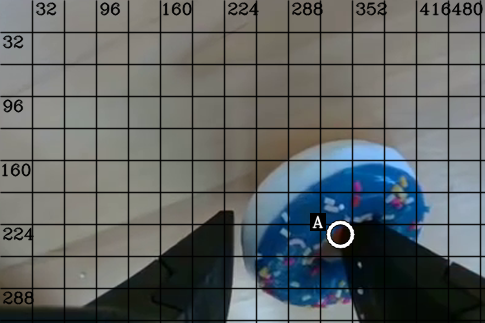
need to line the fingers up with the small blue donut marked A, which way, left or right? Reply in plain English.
I'd say right.
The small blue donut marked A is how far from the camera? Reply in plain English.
The camera is 9.8 centimetres from the small blue donut marked A.
